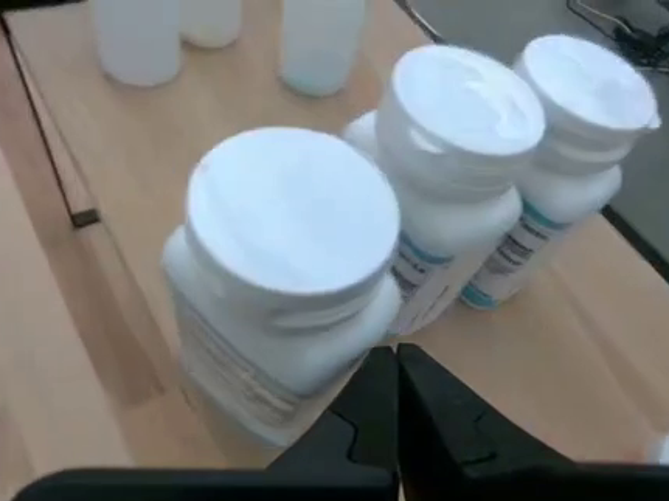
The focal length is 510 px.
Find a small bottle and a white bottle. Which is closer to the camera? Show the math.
Small bottle: pixel (138, 47), depth ≈ 20.0 cm
White bottle: pixel (452, 132), depth ≈ 11.0 cm
Depths: 11.0 < 20.0
Closer: white bottle
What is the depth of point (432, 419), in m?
0.072
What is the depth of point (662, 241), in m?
1.651
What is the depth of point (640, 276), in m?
0.214
